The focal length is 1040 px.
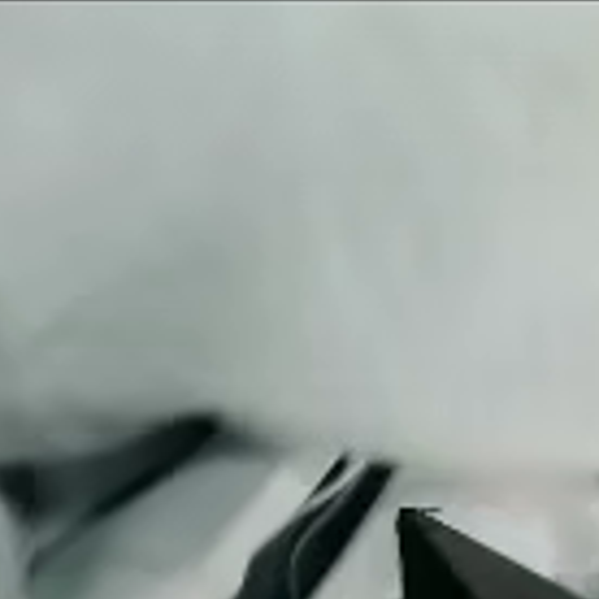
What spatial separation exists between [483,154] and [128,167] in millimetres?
105

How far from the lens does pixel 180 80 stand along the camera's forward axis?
0.167 metres

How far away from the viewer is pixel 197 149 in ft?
0.573

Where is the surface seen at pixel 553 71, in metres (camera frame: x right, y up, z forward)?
(0.059, 0.053, 0.255)

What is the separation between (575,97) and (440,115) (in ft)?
0.186

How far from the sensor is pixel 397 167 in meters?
0.219

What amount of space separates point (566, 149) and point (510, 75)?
0.123ft

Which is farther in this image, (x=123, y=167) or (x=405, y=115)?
(x=405, y=115)

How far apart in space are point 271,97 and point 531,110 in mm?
91

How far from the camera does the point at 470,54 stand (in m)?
0.227

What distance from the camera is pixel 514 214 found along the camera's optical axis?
26.1cm

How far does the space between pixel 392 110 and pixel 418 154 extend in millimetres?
15

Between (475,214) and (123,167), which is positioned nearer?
(123,167)

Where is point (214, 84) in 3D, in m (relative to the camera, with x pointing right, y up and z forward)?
(-0.014, 0.035, 0.173)

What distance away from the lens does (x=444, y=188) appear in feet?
0.771

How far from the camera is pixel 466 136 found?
9.26 inches

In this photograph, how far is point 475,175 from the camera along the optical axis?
243mm

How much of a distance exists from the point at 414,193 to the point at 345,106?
1.31 inches

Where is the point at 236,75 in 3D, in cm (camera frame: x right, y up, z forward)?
(-1.1, 3.7, 17.6)

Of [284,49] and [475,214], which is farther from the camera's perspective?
[475,214]

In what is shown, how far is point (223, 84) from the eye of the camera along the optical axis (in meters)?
0.175
